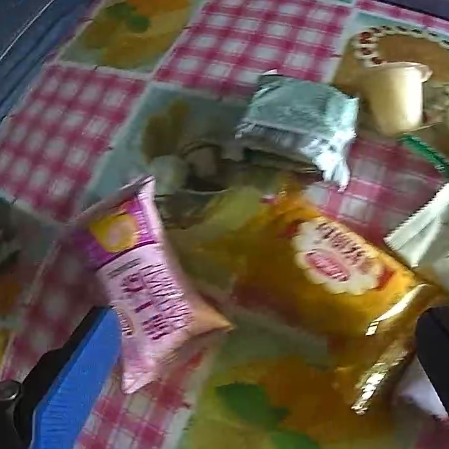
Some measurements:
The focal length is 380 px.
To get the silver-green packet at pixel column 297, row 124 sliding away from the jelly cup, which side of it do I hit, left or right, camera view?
Right
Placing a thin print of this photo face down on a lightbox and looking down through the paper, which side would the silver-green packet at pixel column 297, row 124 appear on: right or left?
Left
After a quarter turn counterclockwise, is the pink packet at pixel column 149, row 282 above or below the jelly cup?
Below
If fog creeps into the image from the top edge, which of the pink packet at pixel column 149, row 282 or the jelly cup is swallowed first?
The jelly cup
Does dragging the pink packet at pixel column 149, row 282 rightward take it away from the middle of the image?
No
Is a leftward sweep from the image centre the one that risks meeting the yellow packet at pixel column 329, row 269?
No
